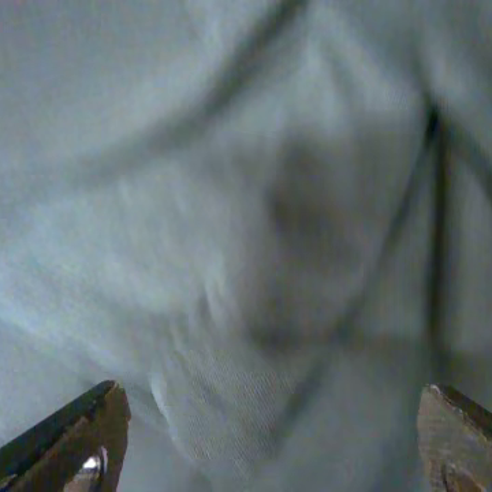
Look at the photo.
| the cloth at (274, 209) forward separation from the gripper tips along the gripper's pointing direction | 7.0 cm |
